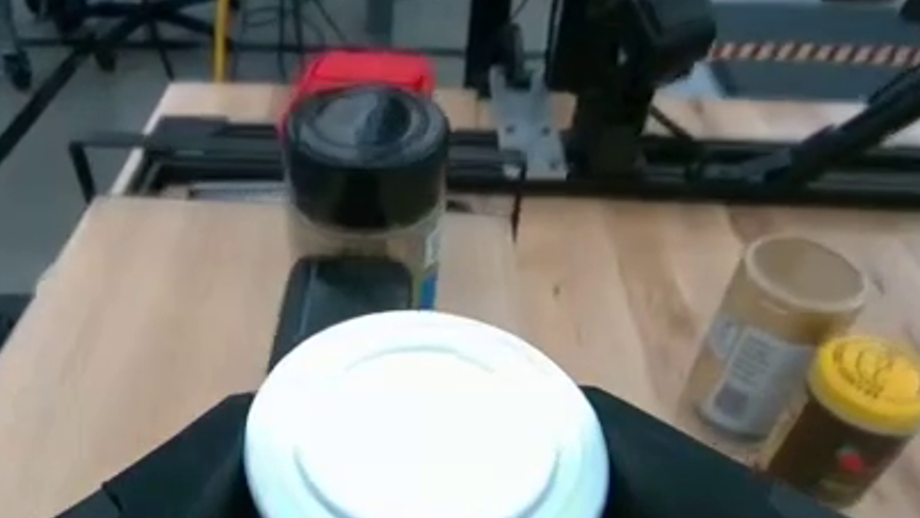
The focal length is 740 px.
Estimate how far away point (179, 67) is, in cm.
259.3
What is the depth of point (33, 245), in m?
1.82
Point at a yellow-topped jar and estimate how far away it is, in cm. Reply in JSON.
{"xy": [873, 382], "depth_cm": 32.1}
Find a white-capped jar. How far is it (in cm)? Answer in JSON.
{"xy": [425, 448], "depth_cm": 9.3}
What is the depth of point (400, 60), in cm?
28.5
